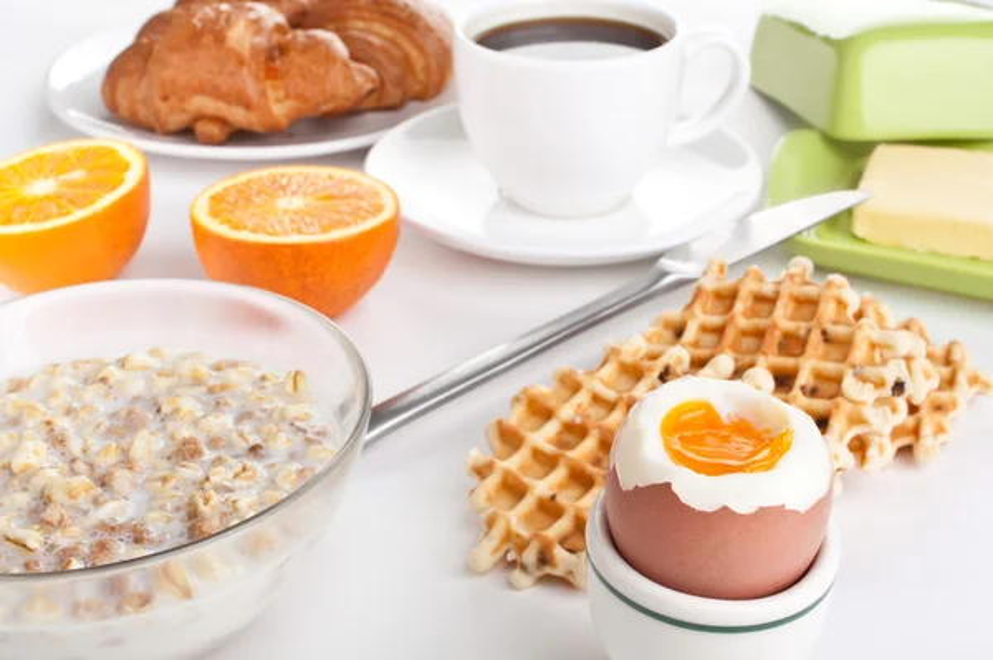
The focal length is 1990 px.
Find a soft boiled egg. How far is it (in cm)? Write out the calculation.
Position in the image: (719, 490)
Endpoints: (616, 437), (821, 541)
Size in the image = √((821 − 616)² + (541 − 437)²) = 230 px
Physical size ≈ 5.2 cm
Distance from the camera = focal length × physical size / size in the image = 1990 × 5.2 / 230 = 45.0 cm
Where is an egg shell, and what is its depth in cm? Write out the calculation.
Position in the image: (712, 541)
Endpoints: (609, 526), (815, 556)
Size in the image = √((815 − 609)² + (556 − 526)²) = 208 px
Physical size ≈ 4.6 cm
Distance from the camera = focal length × physical size / size in the image = 1990 × 4.6 / 208 = 44.0 cm
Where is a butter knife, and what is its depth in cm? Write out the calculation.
Position in the image: (614, 305)
Endpoints: (366, 434), (858, 191)
Size in the image = √((858 − 366)² + (434 − 191)²) = 549 px
Physical size ≈ 17.0 cm
Distance from the camera = focal length × physical size / size in the image = 1990 × 17.0 / 549 = 61.6 cm
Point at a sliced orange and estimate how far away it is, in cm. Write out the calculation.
Position in the image: (298, 234)
Endpoints: (192, 225), (396, 239)
Size in the image = √((396 − 192)² + (239 − 225)²) = 204 px
Physical size ≈ 6.2 cm
Distance from the camera = focal length × physical size / size in the image = 1990 × 6.2 / 204 = 60.5 cm
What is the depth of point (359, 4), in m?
0.753
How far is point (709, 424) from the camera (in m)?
0.461
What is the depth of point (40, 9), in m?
0.931
